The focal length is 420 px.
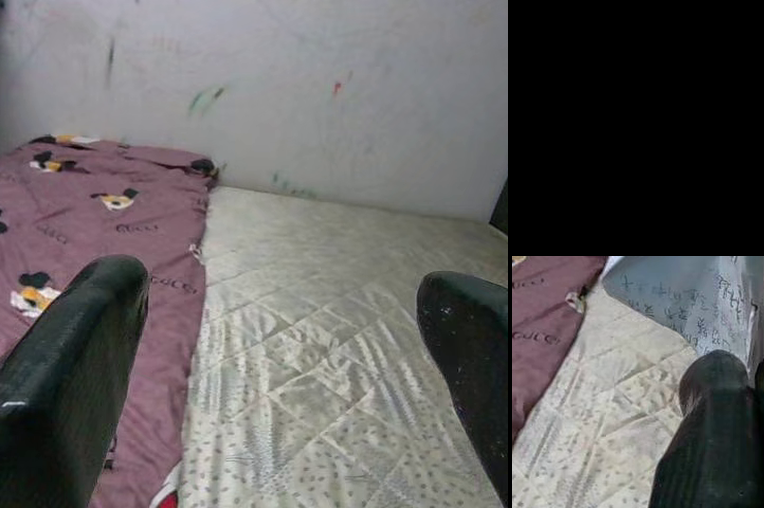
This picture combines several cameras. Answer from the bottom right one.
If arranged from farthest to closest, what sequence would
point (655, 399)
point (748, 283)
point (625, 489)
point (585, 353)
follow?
point (585, 353)
point (655, 399)
point (625, 489)
point (748, 283)

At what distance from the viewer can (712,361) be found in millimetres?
94

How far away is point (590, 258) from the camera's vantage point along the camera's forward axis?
3.640 feet

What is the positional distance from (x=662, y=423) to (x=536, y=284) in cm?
54.2

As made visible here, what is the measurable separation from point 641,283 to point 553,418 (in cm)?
57.3

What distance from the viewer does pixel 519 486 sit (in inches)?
23.53

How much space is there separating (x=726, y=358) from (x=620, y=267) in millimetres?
61

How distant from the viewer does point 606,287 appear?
0.481 feet

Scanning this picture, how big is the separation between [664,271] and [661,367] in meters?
0.63

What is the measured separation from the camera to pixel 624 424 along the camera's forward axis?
2.163ft

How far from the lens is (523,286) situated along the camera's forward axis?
1.02 meters

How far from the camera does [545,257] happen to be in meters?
1.13

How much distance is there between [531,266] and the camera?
1.09m

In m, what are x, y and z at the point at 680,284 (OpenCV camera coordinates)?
(0.014, -0.031, 0.134)

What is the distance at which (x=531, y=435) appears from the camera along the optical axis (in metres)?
0.67

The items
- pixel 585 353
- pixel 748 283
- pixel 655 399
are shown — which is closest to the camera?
pixel 748 283

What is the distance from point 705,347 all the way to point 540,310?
0.83m

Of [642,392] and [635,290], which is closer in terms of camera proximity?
[635,290]

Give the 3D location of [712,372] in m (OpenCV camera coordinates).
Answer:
(0.016, -0.002, 0.088)

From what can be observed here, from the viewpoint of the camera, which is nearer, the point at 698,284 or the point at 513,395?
the point at 698,284

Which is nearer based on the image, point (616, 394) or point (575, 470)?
point (575, 470)

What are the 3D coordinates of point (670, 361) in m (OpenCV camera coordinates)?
(0.060, -0.037, 0.769)

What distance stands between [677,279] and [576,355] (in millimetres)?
701
